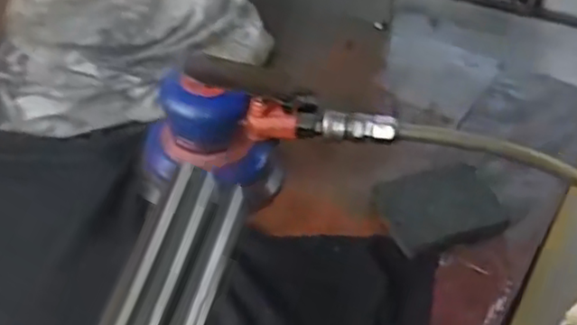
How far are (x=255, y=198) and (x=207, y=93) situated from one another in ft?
0.331

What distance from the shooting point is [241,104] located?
0.474 metres

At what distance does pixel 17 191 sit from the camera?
52.0 cm

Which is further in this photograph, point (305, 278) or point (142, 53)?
point (142, 53)

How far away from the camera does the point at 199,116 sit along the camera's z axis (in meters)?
0.473

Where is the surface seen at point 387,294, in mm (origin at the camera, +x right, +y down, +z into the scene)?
(68, 90, 451)

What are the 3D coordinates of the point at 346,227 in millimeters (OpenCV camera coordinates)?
(43, 48, 496)

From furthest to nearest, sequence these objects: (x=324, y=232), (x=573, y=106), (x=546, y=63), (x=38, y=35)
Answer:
(x=546, y=63) → (x=573, y=106) → (x=38, y=35) → (x=324, y=232)

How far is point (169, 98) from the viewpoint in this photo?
1.571 ft

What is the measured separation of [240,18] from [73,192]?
231 millimetres

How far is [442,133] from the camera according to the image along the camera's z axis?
0.486 m

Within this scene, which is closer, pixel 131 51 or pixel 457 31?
pixel 131 51

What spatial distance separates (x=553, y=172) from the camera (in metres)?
0.513

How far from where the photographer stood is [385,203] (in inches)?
19.84

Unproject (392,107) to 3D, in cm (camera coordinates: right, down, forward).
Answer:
(9.4, -5.0, 60.1)

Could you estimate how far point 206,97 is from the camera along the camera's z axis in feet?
1.548

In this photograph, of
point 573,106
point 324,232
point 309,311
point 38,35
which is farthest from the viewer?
point 573,106

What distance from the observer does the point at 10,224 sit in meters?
0.498

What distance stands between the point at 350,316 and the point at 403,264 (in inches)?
2.32

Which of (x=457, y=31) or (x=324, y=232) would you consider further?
(x=457, y=31)

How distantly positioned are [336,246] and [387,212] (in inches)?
1.89

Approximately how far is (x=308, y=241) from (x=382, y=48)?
26.0 cm

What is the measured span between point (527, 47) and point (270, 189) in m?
1.390
